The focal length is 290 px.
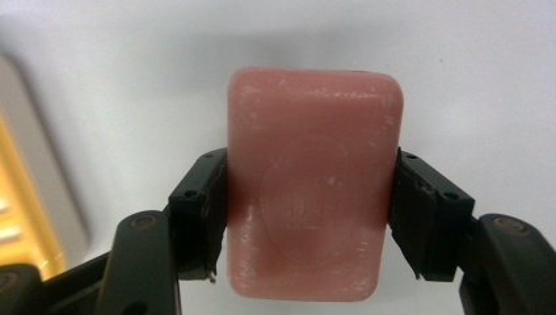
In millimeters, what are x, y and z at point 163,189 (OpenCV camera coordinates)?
(-68, 19, 169)

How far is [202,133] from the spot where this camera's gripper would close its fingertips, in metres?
0.074

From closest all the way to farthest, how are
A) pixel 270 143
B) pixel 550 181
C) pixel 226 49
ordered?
pixel 270 143
pixel 226 49
pixel 550 181

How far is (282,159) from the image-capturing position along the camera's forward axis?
78 millimetres

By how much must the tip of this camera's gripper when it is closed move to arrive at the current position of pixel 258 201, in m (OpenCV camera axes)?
(-0.014, 0.007, -0.028)

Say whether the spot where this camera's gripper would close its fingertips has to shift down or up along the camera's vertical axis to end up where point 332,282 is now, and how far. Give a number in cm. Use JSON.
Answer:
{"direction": "down", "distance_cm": 3.0}

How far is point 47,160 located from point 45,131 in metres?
0.020

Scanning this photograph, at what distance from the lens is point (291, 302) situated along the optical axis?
189 mm

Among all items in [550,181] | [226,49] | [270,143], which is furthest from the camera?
[550,181]

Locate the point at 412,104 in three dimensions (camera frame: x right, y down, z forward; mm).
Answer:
(76, -30, 161)

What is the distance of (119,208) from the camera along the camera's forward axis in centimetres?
17.0

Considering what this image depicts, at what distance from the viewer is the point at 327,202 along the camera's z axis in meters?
0.084

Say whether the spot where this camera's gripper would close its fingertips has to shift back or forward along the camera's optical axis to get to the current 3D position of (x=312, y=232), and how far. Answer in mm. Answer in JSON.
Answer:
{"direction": "back", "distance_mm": 29}

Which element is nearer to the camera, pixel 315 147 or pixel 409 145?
pixel 315 147

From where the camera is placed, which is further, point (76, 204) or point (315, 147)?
point (76, 204)

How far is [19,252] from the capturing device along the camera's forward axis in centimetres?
13.6

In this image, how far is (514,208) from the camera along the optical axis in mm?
178

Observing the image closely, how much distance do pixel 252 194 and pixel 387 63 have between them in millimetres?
116

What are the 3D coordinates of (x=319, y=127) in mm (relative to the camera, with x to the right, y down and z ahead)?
(11, -8, 77)

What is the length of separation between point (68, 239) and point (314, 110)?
0.151 meters

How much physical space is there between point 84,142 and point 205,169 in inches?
4.71

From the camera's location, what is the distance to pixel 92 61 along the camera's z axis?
0.151 m

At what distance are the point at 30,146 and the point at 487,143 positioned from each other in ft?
0.810

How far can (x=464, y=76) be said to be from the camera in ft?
0.520

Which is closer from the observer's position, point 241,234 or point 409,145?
point 241,234

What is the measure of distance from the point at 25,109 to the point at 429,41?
0.695 feet

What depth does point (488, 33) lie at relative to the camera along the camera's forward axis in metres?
0.154
